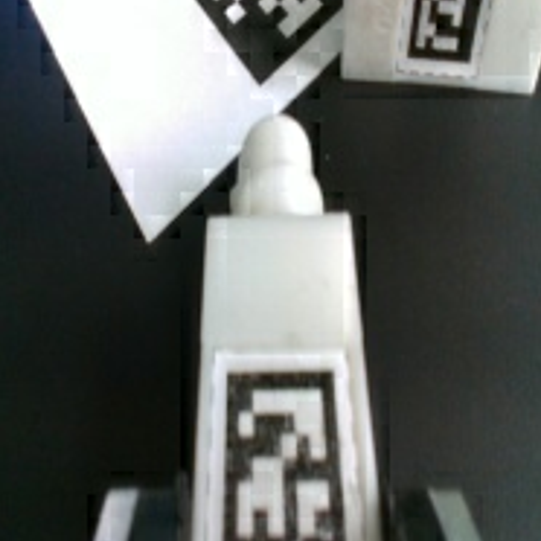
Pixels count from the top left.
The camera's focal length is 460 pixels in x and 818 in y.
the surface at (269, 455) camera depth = 0.08 m
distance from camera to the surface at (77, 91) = 0.17 m
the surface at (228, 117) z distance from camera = 0.16 m
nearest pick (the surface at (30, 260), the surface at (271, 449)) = the surface at (271, 449)
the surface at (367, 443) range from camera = 0.07 m
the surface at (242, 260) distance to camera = 0.09 m
